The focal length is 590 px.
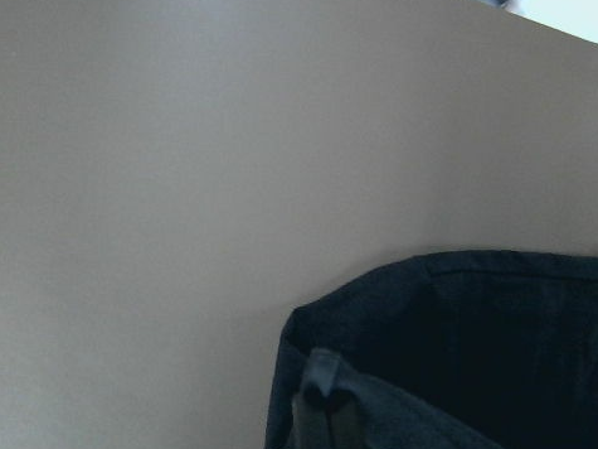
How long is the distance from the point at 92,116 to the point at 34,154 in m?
0.036

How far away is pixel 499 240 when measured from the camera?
339 millimetres

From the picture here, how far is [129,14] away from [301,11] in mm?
103

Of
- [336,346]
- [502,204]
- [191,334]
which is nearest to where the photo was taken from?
[336,346]

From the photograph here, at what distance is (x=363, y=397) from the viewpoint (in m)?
0.168

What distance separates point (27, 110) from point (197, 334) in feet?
0.498

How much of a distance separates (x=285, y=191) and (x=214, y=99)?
0.067m

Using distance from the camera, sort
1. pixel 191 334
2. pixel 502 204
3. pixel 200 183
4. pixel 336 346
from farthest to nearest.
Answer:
pixel 502 204 → pixel 200 183 → pixel 191 334 → pixel 336 346

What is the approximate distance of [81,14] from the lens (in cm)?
33.0

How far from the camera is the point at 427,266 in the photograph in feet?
0.966

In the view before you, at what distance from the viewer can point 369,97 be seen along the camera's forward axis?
0.351 metres

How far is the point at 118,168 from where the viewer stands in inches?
12.24

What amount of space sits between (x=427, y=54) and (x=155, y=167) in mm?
182

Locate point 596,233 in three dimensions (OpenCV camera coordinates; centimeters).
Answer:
(17.5, 0.6, 35.2)

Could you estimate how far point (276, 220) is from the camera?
31.8 centimetres

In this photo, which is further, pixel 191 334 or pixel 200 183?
pixel 200 183

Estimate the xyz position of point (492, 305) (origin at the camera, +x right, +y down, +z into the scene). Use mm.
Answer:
(99, 42, 304)

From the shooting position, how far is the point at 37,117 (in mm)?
310

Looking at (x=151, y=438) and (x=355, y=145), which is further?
(x=355, y=145)

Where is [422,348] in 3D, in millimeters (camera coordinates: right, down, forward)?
(60, 60, 287)

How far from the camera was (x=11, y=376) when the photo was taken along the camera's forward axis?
274mm

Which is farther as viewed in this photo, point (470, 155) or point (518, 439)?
point (470, 155)

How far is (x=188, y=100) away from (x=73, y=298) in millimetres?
124
